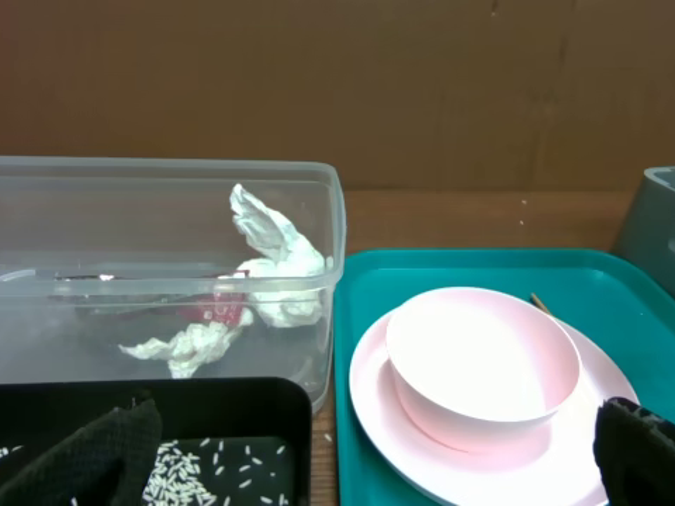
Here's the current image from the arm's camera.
Please report the left/right offset of the smaller pink dish @ (485, 363) from the gripper.
[1] right 76 millimeters [2] left 76 millimeters
1
Determine if the end effector, advanced 100 millimeters along its pointing direction, would still be short of the smaller pink dish @ (485, 363).
[1] No [2] Yes
2
